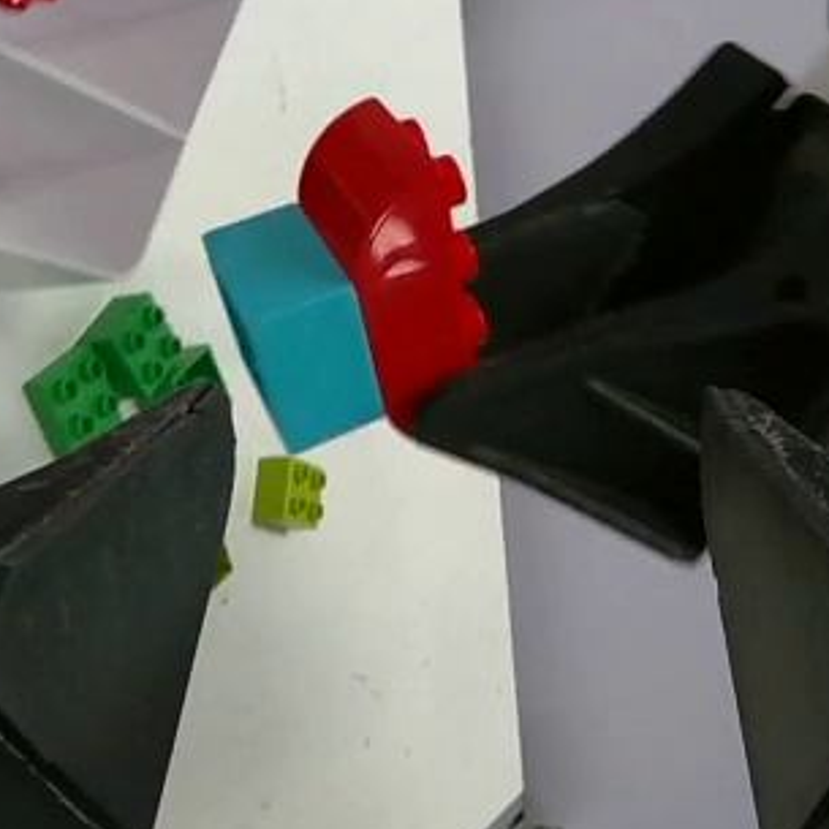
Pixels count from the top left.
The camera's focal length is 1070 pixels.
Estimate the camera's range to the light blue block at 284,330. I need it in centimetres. 17.8 centimetres.
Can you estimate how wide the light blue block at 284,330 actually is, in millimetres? 21 millimetres.
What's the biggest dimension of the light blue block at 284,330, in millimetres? 43 millimetres.
